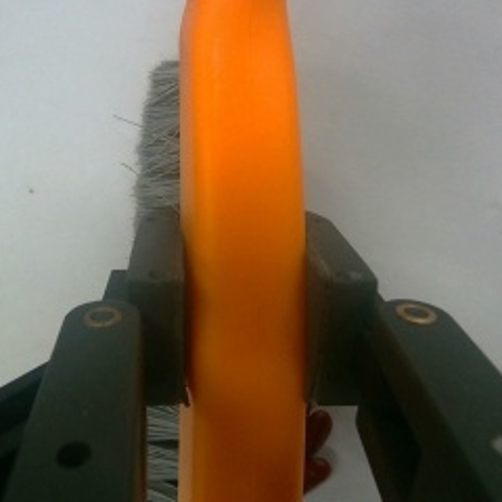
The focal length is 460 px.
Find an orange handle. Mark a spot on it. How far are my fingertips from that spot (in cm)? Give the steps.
Where the fingertips would meet: pixel (233, 277), depth ≈ 11.2 cm
Orange handle: pixel (239, 137), depth ≈ 8.0 cm
Ahead = object depth − fingertip depth = 8.0 − 11.2 = -3.2 cm
Right of the fingertips ≈ -0.2 cm
Down from the fingertips ≈ -2.6 cm
Straight-line distance = √(ahead² + right² + down²) = √((-3.2)² + (-0.2)² + (-2.6)²) = 4.1 cm
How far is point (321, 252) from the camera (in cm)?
8.2
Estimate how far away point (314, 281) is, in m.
0.078
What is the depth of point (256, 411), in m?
0.079
